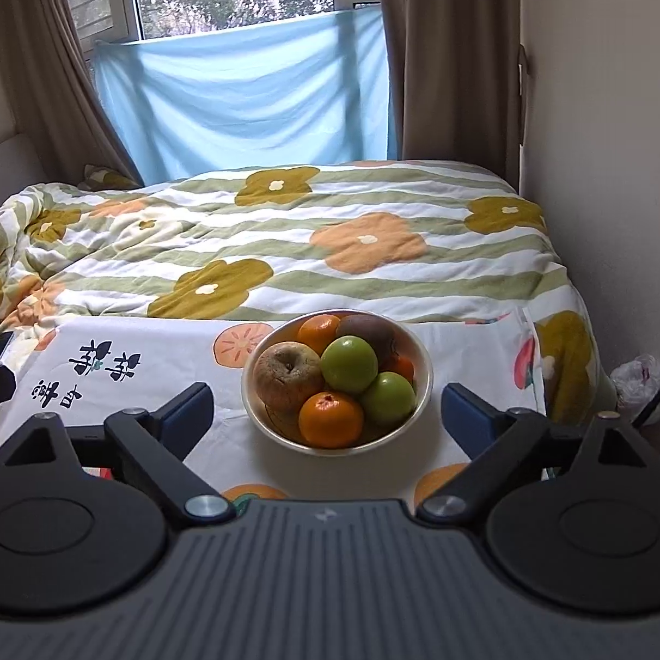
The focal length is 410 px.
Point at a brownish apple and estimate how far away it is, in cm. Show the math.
Position in the image: (287, 374)
Endpoints: (260, 398), (315, 351)
Span in pixels = √((315 - 260)² + (398 - 351)²) = 72 px
True span ≈ 7.2 cm
Depth = focal length · true span / span in pixels = 410 · 7.2 / 72 = 41.0 cm
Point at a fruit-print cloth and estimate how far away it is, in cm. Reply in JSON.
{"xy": [166, 355], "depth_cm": 51.2}
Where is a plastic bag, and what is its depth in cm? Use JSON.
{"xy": [640, 380], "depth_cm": 65.9}
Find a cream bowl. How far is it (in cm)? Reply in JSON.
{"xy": [419, 357], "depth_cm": 43.2}
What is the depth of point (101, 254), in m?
1.148
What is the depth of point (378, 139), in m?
1.661
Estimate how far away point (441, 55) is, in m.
1.246
